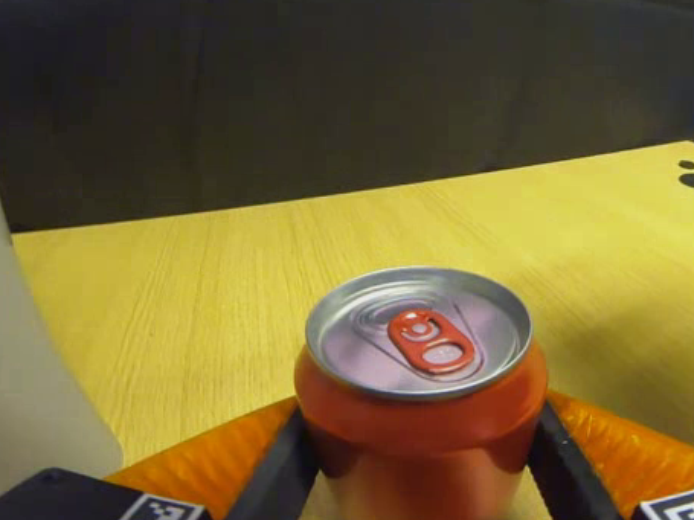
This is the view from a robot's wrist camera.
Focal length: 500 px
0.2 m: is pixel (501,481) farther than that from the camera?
no
